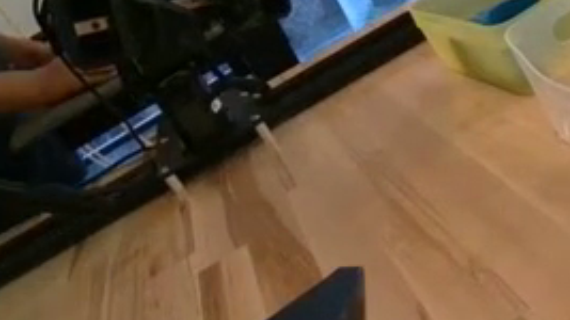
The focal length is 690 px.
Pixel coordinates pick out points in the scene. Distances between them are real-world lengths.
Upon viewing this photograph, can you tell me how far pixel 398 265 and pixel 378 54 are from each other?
39.7cm

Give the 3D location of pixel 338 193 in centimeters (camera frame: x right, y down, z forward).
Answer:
(4.5, 2.7, 56.3)

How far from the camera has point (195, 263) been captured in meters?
0.589

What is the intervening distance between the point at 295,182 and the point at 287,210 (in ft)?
0.149

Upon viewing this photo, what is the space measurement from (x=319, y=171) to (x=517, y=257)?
263mm

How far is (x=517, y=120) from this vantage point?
1.673 ft

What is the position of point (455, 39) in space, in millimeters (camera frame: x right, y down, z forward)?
(152, -107, 599)

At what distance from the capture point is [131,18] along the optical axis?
56.5cm

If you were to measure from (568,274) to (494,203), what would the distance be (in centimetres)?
9.6

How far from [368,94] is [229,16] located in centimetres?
20.3

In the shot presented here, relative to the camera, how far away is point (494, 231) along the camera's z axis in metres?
0.407

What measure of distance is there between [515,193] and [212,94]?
421 millimetres

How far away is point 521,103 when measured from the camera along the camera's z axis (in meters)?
0.530

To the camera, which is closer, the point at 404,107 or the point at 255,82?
the point at 404,107

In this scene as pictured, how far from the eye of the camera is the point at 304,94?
0.784 meters

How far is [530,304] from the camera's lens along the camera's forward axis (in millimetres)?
339

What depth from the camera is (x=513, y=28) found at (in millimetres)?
487

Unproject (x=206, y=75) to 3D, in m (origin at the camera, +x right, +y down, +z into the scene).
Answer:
(-0.080, -0.091, 0.783)

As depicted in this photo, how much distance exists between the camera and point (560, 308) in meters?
0.325
